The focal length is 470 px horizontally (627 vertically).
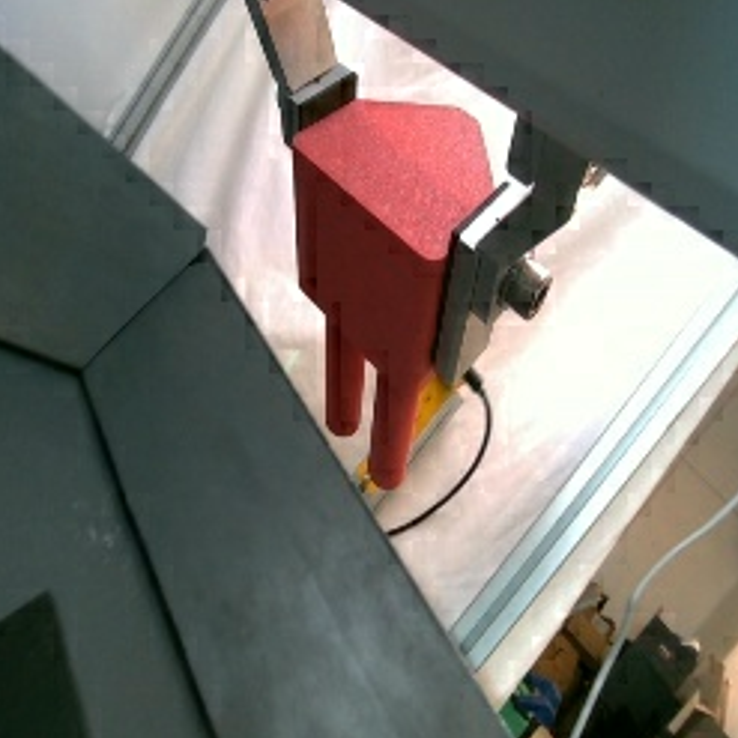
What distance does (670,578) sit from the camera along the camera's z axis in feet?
11.82

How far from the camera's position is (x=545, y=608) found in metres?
0.48

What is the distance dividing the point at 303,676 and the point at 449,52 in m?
0.39

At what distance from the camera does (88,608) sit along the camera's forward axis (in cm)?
34.4

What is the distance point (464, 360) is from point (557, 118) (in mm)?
59

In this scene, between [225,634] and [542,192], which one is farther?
[225,634]

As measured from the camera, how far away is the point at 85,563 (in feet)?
1.21

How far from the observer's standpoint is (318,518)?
1.558 ft

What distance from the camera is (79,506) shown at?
1.315 feet

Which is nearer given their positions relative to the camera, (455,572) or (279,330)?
(455,572)

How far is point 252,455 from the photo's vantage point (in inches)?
19.60

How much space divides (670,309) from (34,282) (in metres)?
0.67

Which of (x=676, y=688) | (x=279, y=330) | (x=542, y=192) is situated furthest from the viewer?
(x=676, y=688)

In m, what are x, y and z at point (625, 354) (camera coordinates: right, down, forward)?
(0.282, -0.012, 0.519)

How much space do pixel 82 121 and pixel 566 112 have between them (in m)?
0.59

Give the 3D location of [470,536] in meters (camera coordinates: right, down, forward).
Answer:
(0.117, 0.145, 0.542)

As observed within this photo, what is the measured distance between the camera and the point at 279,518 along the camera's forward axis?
0.47 metres

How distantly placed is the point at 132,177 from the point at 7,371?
9.06 inches

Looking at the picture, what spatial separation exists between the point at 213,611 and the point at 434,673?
0.658ft

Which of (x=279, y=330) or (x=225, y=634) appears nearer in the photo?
(x=225, y=634)

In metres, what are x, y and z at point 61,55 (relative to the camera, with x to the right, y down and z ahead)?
(-0.571, -0.437, 0.848)

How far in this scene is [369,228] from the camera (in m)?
0.12

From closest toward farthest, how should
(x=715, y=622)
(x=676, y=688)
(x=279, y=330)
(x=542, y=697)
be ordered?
(x=279, y=330)
(x=542, y=697)
(x=676, y=688)
(x=715, y=622)
